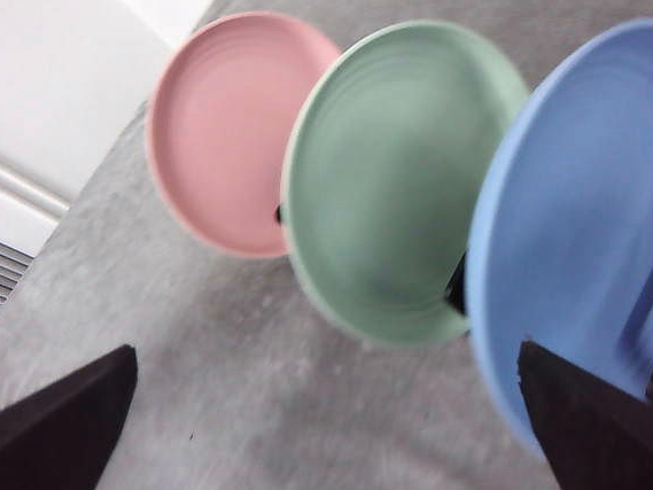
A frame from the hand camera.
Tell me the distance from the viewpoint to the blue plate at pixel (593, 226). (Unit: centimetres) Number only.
26.1
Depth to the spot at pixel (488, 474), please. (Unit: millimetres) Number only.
326
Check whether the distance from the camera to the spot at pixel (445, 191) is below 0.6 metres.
Yes.
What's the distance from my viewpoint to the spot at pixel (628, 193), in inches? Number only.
10.5
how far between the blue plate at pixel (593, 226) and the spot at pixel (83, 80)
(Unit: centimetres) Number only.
145.0
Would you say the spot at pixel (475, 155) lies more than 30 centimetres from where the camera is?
Yes.
